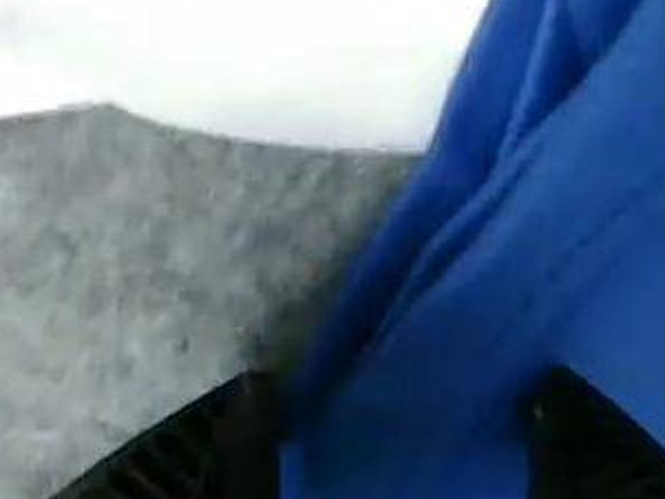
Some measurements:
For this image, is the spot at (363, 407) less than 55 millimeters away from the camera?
No.
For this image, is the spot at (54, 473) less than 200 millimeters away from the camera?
Yes.
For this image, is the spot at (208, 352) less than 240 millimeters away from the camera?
Yes.
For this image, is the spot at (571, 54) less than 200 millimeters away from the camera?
Yes.
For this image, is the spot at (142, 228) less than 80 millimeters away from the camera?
No.
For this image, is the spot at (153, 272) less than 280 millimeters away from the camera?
Yes.
